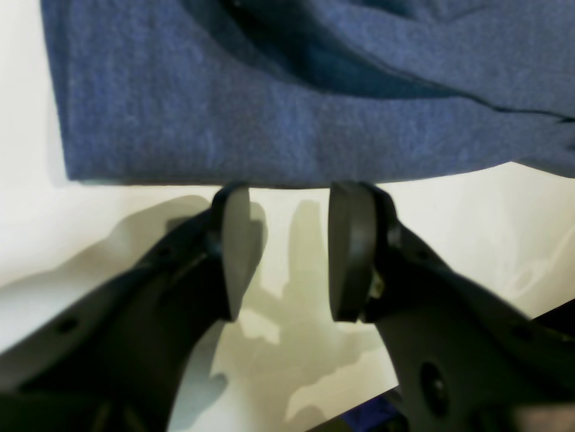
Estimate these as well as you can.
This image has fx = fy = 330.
**Question:** Taking 70 cm as the threshold, is the point at 541,260 beyond it from the camera? Write 1 for yes and 0 for no.
**Answer:** 0

**Question:** When you look at this picture and think about how far things are from the camera, which would you say is nearer, the point at 174,120 or the point at 289,399?
**Answer:** the point at 174,120

**Question:** How far away from the viewer does the point at 402,105 sit? Round it.
**Answer:** 16 cm

**Question:** Range to the point at 471,228? Round it.
**Answer:** 23 cm

**Question:** Looking at this photo, what's the depth of the point at 435,141? Round it.
**Answer:** 18 cm

